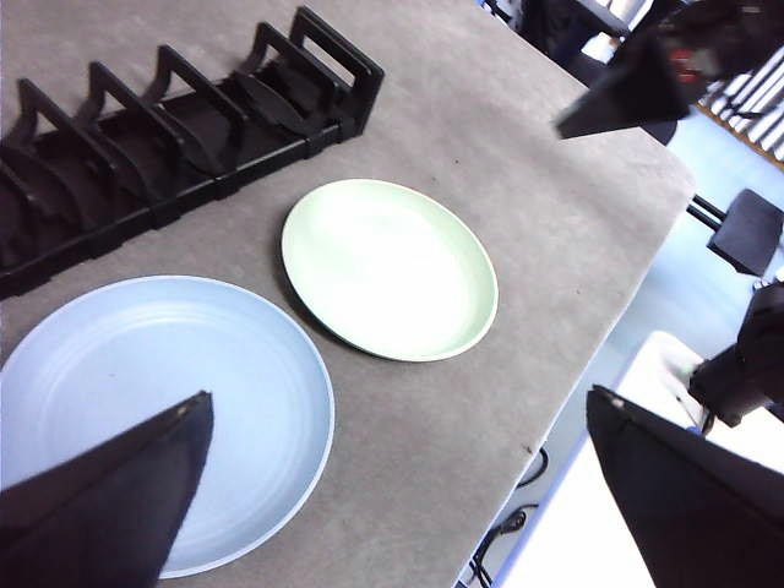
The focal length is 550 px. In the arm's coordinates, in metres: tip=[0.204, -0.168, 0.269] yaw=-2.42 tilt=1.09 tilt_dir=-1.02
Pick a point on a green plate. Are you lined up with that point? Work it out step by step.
Green plate: at (390, 270)
Where the gripper would land if it went straight down: below the image
Error right in the image ~ 0.069 m
Error up in the image ~ 0.281 m
Image right, in the arm's axes = (cos(yaw), sin(yaw)) = (cos(-2.42), sin(-2.42)) = (-0.751, -0.661)
Image up, in the arm's axes = (-sin(yaw), cos(yaw)) = (0.661, -0.751)
Move = error right * image right + error up * image up = 0.069 * (-0.751, -0.661) + 0.281 * (0.661, -0.751) = (0.134, -0.257) m
Goal = tip + move = (0.204, -0.168) + (0.134, -0.257) = (0.338, -0.425) m
Distance to move = sqrt(0.134**2 + (-0.257)**2) = 0.290 m
Lined up (within 0.02 m)? 0.290 >= 0.02, so no
